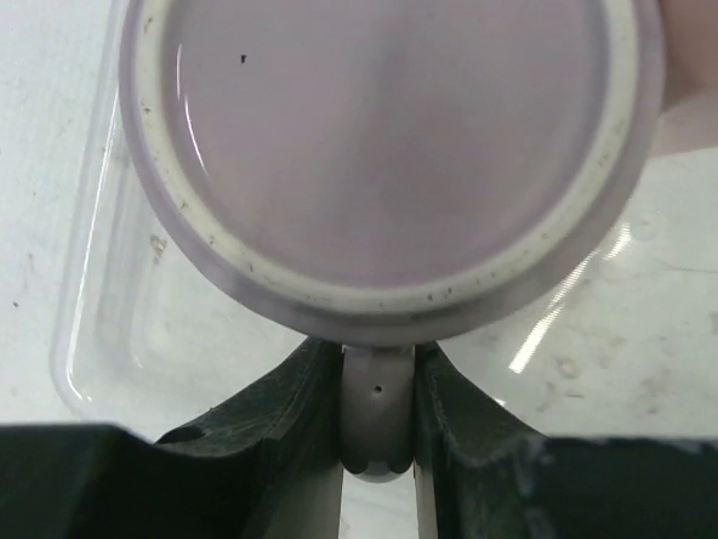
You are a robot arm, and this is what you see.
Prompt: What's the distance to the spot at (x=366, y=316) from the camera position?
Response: 96 millimetres.

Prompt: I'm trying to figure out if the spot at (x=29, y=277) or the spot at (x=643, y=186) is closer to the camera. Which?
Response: The spot at (x=643, y=186), by the look of it.

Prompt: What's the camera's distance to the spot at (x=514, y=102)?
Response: Somewhere near 91 millimetres.

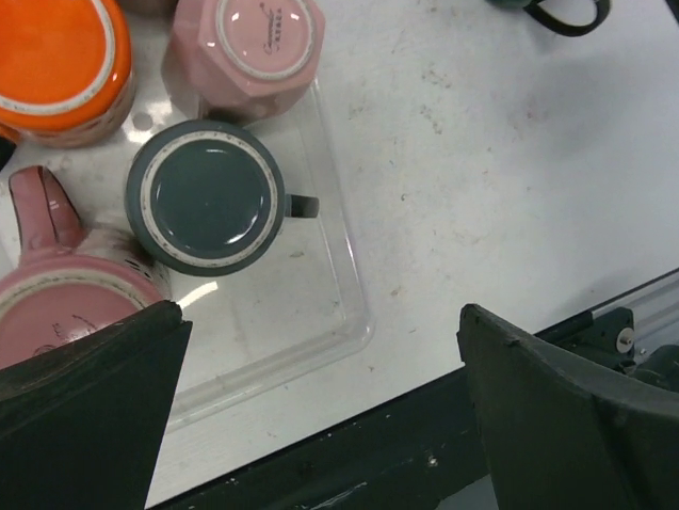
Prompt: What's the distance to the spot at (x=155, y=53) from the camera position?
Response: 299 millimetres.

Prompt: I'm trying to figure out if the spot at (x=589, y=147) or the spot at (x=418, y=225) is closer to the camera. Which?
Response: The spot at (x=418, y=225), by the look of it.

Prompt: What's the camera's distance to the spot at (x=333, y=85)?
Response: Somewhere near 349 millimetres.

